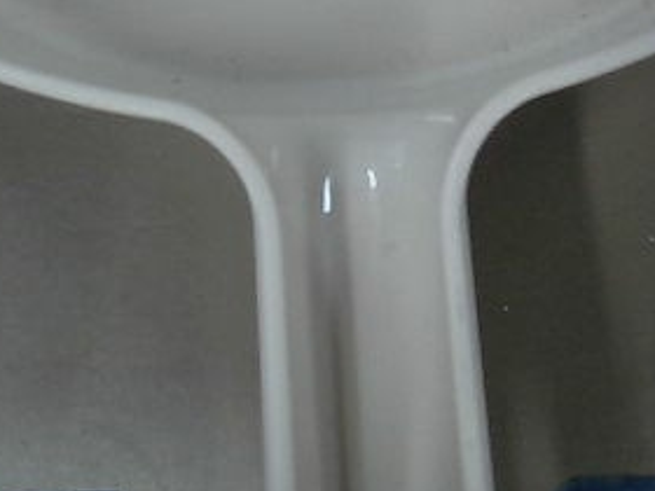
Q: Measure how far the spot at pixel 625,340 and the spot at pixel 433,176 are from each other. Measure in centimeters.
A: 7.8 cm.
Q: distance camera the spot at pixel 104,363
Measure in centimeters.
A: 21.8 cm.
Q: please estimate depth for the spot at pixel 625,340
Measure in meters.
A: 0.214 m.
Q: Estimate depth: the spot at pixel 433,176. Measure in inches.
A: 6.2 in.
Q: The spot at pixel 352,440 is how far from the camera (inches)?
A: 6.0 in.
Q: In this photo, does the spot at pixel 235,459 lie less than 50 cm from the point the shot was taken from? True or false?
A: True.
